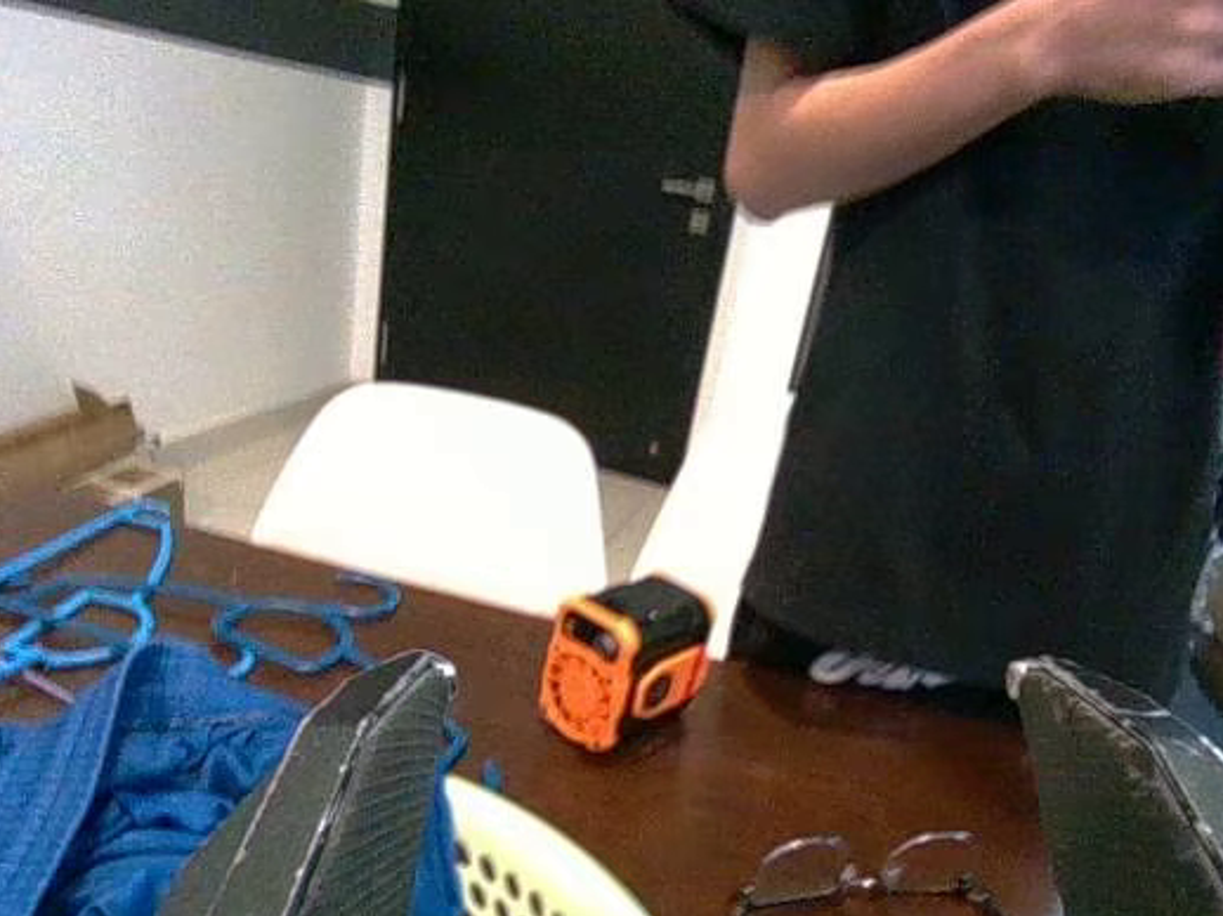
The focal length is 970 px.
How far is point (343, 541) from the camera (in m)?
0.829
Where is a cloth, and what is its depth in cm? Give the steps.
Pixel: (995, 489)
Edge pixels: (814, 334), (1217, 416)
Size in the image = sqrt((1217 - 814)**2 + (416 - 334)**2) = 411 px
Physical size ~ 26.3 cm
Distance from the camera = focal length * physical size / size in the image = 970 * 26.3 / 411 = 62.1 cm
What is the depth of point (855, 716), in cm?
64.5
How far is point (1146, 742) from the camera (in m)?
0.085
